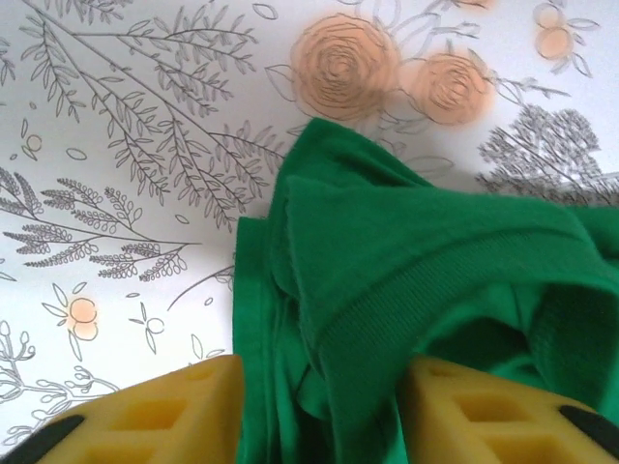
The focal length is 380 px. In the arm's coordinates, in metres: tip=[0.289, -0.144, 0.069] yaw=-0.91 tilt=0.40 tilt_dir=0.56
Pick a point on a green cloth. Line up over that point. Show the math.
Green cloth: pixel (372, 266)
Going straight down, the gripper lands at: (320, 370)
Offset right in the picture ≈ 0.011 m
Offset up in the picture ≈ 0.028 m
Picture right, in the arm's axes = (cos(yaw), sin(yaw)) = (cos(-0.91), sin(-0.91)) = (0.614, -0.790)
Picture up, in the arm's axes = (-sin(yaw), cos(yaw)) = (0.790, 0.614)
Move = offset right × picture right + offset up × picture up = 0.011 × (0.614, -0.790) + 0.028 × (0.790, 0.614) = (0.029, 0.009) m
Target = tip + move = (0.289, -0.144) + (0.029, 0.009) = (0.318, -0.135) m
Length of the move = √(0.029² + 0.009²) = 0.030 m
Already lined up (within 0.02 m)? 0.030 ≥ 0.02, so no
